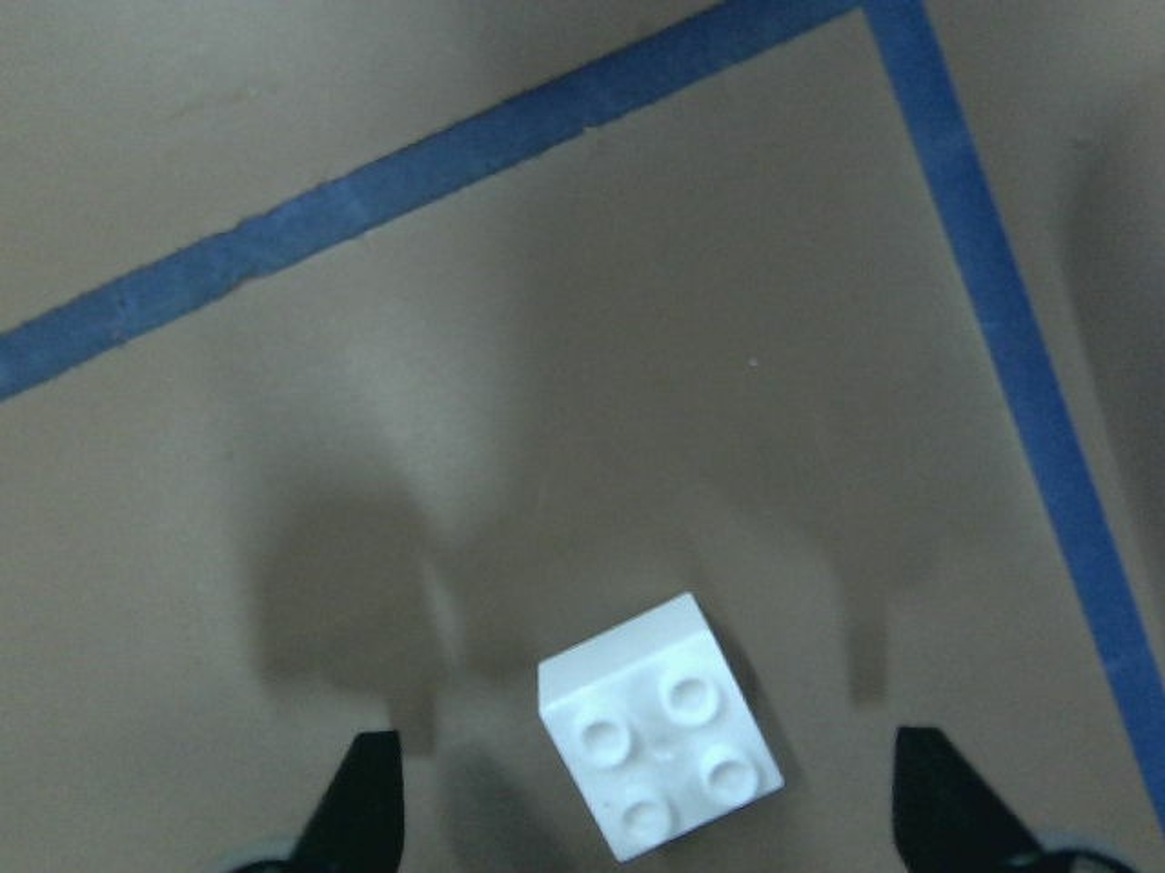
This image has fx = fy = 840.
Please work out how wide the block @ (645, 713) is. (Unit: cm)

Approximately 3.2 cm.

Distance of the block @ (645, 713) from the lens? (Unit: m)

The camera is 0.146 m from the block @ (645, 713).

